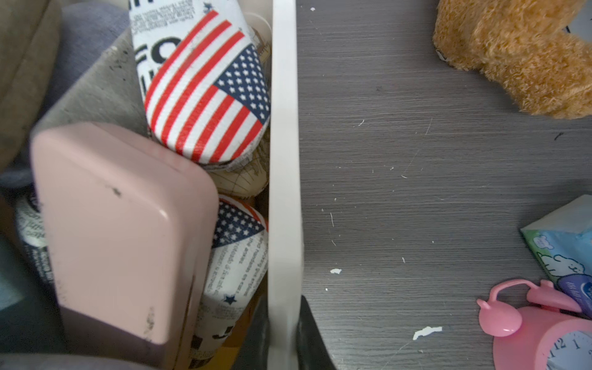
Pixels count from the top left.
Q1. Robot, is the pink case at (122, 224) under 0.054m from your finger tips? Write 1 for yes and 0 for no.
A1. 0

